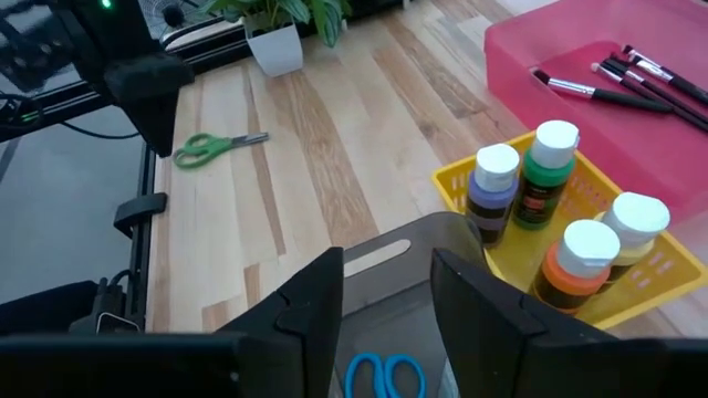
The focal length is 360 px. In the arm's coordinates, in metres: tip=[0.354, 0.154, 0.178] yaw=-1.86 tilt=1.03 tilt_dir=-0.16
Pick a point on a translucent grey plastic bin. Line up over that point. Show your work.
Translucent grey plastic bin: pixel (389, 325)
Spot straight below the gripper: (423, 383)
Offset right in the picture: about -0.024 m
Offset up in the picture: about 0.044 m
Picture right, in the arm's axes = (cos(yaw), sin(yaw)) = (cos(-1.86), sin(-1.86)) = (-0.285, -0.958)
Picture up, in the arm's axes = (-sin(yaw), cos(yaw)) = (0.958, -0.285)
Move = offset right * picture right + offset up * picture up = -0.024 * (-0.285, -0.958) + 0.044 * (0.958, -0.285) = (0.049, 0.010) m
New position = tip + move = (0.354, 0.154) + (0.049, 0.010) = (0.403, 0.164) m
Distance to move = sqrt(0.049^2 + 0.010^2) = 0.050 m
Lined up to begin with (within 0.02 m)? 0.050 >= 0.02, so no
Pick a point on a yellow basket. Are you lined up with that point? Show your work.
Yellow basket: pixel (669, 274)
Spot straight below the gripper: (423, 383)
Offset right in the picture: about 0.167 m
Offset up in the picture: about 0.054 m
Picture right, in the arm's axes = (cos(yaw), sin(yaw)) = (cos(-1.86), sin(-1.86)) = (-0.285, -0.958)
Picture up, in the arm's axes = (-sin(yaw), cos(yaw)) = (0.958, -0.285)
Move = offset right * picture right + offset up * picture up = 0.167 * (-0.285, -0.958) + 0.054 * (0.958, -0.285) = (0.004, -0.175) m
New position = tip + move = (0.354, 0.154) + (0.004, -0.175) = (0.358, -0.021) m
Distance to move = sqrt(0.004^2 + (-0.175)^2) = 0.175 m
Lined up (within 0.02 m)? 0.175 >= 0.02, so no
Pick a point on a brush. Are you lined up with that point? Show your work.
Brush: pixel (586, 90)
Spot straight below the gripper: (423, 383)
Offset right in the picture: about 0.204 m
Offset up in the picture: about 0.277 m
Picture right, in the arm's axes = (cos(yaw), sin(yaw)) = (cos(-1.86), sin(-1.86)) = (-0.285, -0.958)
Picture up, in the arm's axes = (-sin(yaw), cos(yaw)) = (0.958, -0.285)
Move = offset right * picture right + offset up * picture up = 0.204 * (-0.285, -0.958) + 0.277 * (0.958, -0.285) = (0.207, -0.274) m
New position = tip + move = (0.354, 0.154) + (0.207, -0.274) = (0.561, -0.120) m
Distance to move = sqrt(0.207^2 + (-0.274)^2) = 0.343 m
Lined up (within 0.02 m)? 0.343 >= 0.02, so no
